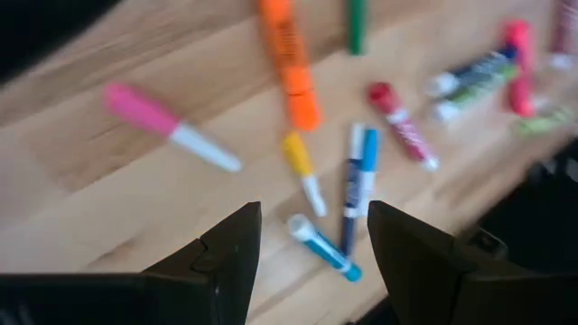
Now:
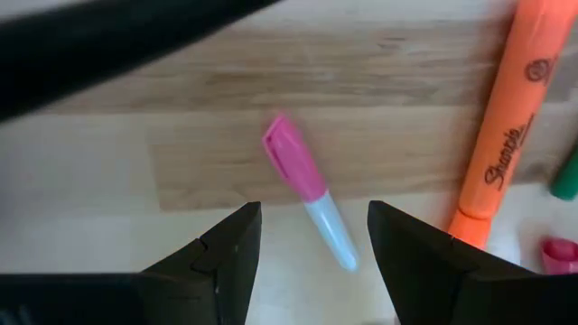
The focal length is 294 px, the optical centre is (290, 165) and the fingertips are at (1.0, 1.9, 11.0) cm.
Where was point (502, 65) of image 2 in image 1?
out of view
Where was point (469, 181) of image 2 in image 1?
[280, 71]
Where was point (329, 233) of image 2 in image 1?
[203, 151]
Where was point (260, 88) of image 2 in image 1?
[85, 71]
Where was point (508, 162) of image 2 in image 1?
[294, 46]
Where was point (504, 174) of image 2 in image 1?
[297, 55]
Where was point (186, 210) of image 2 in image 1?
[88, 185]
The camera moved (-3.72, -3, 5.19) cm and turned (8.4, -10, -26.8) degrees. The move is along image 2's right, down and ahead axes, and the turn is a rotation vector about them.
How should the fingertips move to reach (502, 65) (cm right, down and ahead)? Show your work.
Match in image 1: out of view, so can't triangulate
Depth by eye ≈ 11.9 cm
Right of the camera = (x − centre x) × depth / focal length = (502 − 290) × 11.9 / 294 = 8.6 cm
Down from the camera = (y − centre y) × depth / focal length = (65 − 165) × 11.9 / 294 = -4.0 cm
From the fingertips = (right, down, depth) − fingertips = (8.6, -4.0, 11.9) − (1.0, 1.9, 11.0) = (7.6, -5.9, 0.9) cm
Would the fingertips close on that exact spot? no
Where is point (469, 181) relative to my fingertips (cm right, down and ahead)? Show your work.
Match in image 1: (280, 71)
Lens distortion: small
Without the rotation = (280, 71) rotated by (-8.4, 10, 26.8) degrees = (363, 131)
Parallax in x = 363 − 469 = -106 px
Pixels from centre = 363 − 290 = 73 px
Depth = (focal length × move right − pixels from centre × move ahead) / parallax = (294 × (-3.72) − 73 × 5.19) / (-106) = (-1093.68 − 378.87) / (-106) = -1472.55 / (-106) = 13.9 cm
Right of the camera = (x − centre x) × depth / focal length = (469 − 290) × 13.9 / 294 = 8.5 cm
Down from the camera = (y − centre y) × depth / focal length = (181 − 165) × 13.9 / 294 = 0.8 cm
From the fingertips = (right, down, depth) − fingertips = (8.5, 0.8, 13.9) − (1.0, 1.9, 11.0) = (7.5, -1.1, 2.9) cm
Would the fingertips close on that exact spot? no
